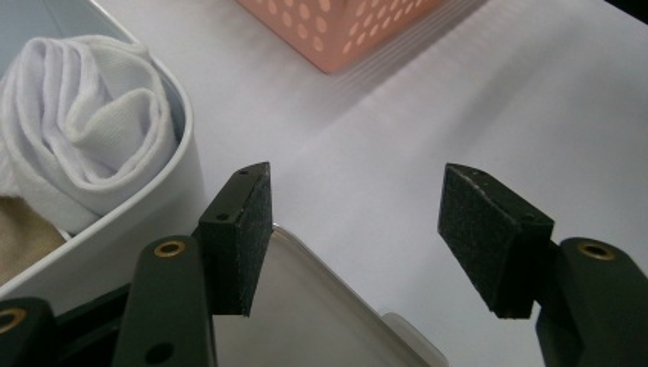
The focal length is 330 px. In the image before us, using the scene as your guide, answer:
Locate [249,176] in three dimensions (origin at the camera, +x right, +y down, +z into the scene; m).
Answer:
(-0.022, -0.002, 0.097)

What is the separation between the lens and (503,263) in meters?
0.07

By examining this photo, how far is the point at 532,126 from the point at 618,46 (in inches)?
6.92

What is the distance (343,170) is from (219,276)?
5.65 inches

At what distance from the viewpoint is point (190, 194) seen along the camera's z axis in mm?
146

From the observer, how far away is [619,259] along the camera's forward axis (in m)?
0.07

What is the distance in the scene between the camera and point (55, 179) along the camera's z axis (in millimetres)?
105

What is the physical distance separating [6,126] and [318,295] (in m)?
0.14

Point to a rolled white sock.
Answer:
(83, 115)

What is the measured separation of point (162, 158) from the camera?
10.7cm

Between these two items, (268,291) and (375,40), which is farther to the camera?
(375,40)

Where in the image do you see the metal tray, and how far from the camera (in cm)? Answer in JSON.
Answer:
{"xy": [321, 321], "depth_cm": 16.5}

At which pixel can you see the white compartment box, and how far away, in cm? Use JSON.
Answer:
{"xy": [155, 222], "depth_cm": 12.6}

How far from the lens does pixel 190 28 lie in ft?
0.80

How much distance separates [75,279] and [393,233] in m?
0.15

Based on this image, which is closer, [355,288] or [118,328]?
[118,328]

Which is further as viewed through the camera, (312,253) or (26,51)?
(312,253)

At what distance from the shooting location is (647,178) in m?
0.25

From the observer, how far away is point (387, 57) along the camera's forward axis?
0.26m

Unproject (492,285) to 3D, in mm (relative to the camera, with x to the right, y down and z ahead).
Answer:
(41, 24, 79)
